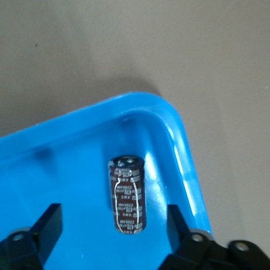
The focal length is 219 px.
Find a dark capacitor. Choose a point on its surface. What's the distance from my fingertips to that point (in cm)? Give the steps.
Where the fingertips would meet: at (114, 219), depth ≈ 16.4 cm
Dark capacitor: at (127, 194), depth ≈ 17.4 cm
Forward = object depth − fingertip depth = 17.4 − 16.4 = 1.0 cm
Right of the fingertips ≈ 1.0 cm
Down from the fingertips ≈ -1.7 cm
Distance = √(forward² + right² + down²) = √(1.0² + 1.0² + (-1.7)²) = 2.2 cm
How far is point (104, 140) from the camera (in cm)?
18.5
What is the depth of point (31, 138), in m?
0.15
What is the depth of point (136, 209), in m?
0.18
